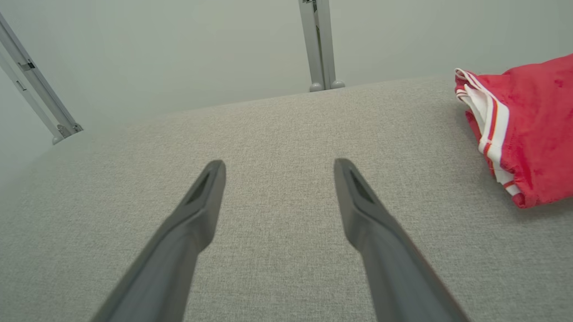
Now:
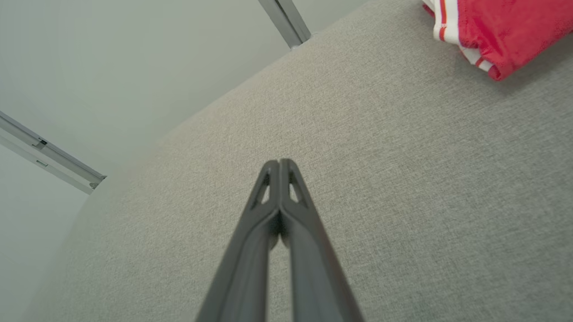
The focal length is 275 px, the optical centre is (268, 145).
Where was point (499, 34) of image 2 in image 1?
[534, 170]
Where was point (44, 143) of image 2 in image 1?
[31, 66]
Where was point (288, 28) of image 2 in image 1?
[318, 67]
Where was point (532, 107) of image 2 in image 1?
[539, 240]
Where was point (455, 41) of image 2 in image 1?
[496, 160]
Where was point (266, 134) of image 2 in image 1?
[285, 163]
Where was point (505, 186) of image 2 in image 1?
[502, 301]
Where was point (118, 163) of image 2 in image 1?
[96, 117]
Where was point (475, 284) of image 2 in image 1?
out of view
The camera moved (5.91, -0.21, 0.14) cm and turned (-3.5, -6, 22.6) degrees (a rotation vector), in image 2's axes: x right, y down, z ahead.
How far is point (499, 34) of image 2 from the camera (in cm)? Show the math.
Match in image 1: (534, 170)
Lens distortion: too large to triangulate
Estimated depth ≈ 17.8 cm
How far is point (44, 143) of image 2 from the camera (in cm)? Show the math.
Match in image 1: (31, 66)
Lens distortion: too large to triangulate
Estimated depth ≈ 105.1 cm
